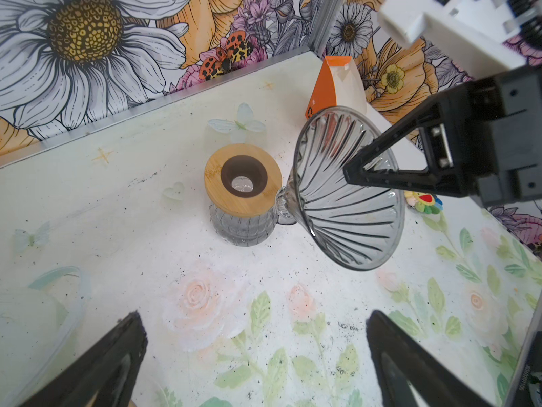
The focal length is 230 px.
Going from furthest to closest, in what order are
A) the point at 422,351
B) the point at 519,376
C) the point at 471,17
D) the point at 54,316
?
the point at 519,376 > the point at 54,316 > the point at 471,17 > the point at 422,351

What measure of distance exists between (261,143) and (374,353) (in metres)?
0.41

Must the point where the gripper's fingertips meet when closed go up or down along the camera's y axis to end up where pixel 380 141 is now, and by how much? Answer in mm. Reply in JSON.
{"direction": "up", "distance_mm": 93}

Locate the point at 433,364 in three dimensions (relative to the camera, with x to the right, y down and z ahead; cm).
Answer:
(4.7, 4.3, 7.1)

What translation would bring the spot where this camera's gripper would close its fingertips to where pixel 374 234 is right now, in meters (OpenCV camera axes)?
(0.089, -0.025, 0.095)

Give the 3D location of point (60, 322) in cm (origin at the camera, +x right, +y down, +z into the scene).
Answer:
(-25.9, 13.6, 26.9)

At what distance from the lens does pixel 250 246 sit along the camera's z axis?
0.36 metres

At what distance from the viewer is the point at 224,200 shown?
0.885ft

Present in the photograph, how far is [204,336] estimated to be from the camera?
301mm

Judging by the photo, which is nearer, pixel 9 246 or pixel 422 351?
pixel 422 351

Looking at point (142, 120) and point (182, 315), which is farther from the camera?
point (142, 120)

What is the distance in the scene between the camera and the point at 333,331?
13.54 inches

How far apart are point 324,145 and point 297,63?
1.664 ft

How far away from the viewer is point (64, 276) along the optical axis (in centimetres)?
28.9

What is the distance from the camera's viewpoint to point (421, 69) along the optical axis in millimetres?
546

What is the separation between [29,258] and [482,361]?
673 mm

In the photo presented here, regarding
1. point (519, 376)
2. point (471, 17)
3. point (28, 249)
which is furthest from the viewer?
point (519, 376)

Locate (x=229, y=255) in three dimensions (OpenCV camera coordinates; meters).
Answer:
(-0.066, 0.074, 0.352)

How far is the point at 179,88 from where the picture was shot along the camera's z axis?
1.603 feet

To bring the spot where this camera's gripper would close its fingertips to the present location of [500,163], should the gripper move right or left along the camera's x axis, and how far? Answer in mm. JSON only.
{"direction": "right", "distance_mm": 130}

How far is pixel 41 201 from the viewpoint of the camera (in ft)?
1.04

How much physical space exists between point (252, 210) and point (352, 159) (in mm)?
127

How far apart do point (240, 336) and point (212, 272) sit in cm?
8.8

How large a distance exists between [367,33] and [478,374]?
683 millimetres

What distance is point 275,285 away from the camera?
350mm

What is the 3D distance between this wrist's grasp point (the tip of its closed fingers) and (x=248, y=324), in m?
0.25

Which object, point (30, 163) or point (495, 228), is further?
point (495, 228)
